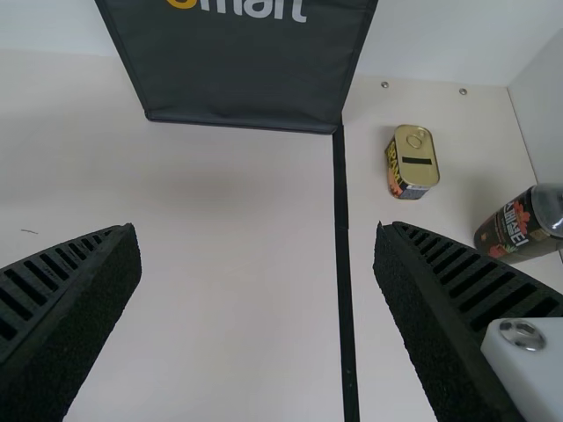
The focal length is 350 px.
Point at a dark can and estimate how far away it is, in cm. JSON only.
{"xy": [518, 225], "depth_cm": 39.5}
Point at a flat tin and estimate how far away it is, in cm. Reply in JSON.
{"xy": [414, 162], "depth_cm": 47.4}
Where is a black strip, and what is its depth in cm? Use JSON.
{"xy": [342, 220], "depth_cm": 48.0}
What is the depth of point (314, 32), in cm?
38.8
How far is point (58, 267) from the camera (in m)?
0.086
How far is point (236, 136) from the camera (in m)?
0.527
